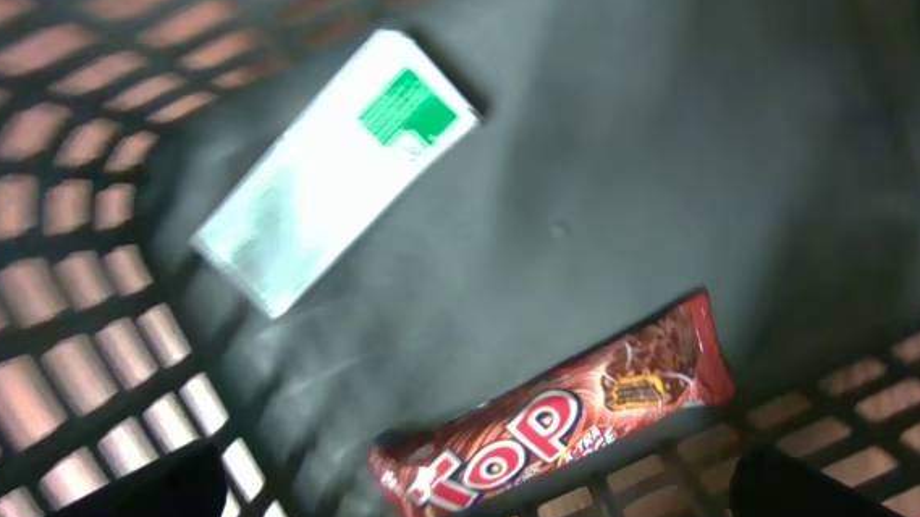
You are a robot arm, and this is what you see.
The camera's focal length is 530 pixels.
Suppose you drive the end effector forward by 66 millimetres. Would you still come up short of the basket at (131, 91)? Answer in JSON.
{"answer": true}
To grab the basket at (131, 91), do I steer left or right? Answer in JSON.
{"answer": "left"}
